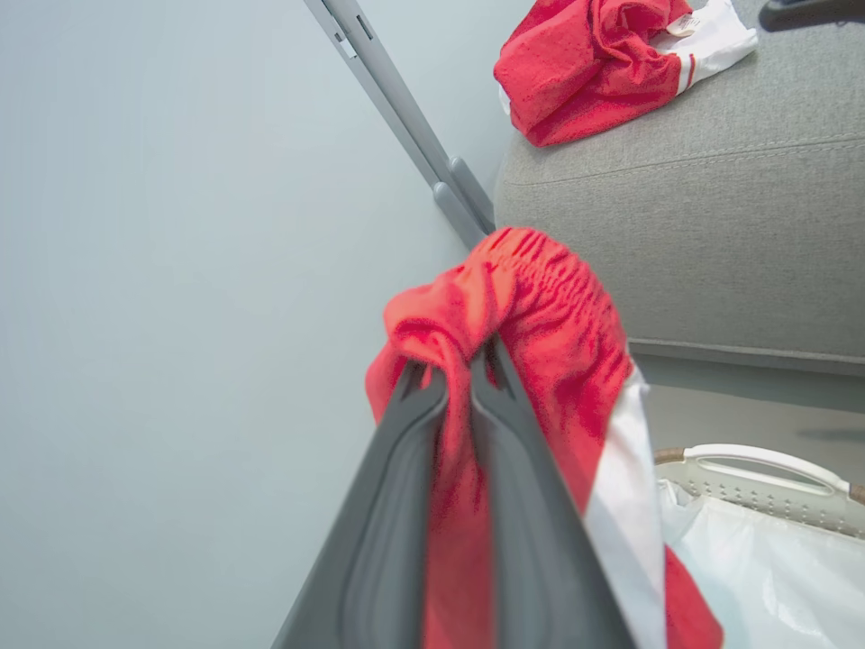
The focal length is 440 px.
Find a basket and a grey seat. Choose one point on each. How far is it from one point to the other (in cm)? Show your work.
Basket: pixel (769, 460), depth ≈ 32.9 cm
Grey seat: pixel (769, 208), depth ≈ 32.5 cm
Offset in the image plane ≈ 19.3 cm
Depth offset = 32.9 - 32.5 = 0.4 cm
Total distance = sqrt(offset in the image plane^2 + depth offset^2) = sqrt(19.3^2 + 0.4^2) = 19.3 cm
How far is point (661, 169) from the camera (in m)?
0.364
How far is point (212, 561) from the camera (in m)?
0.487
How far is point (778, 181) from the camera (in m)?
0.315
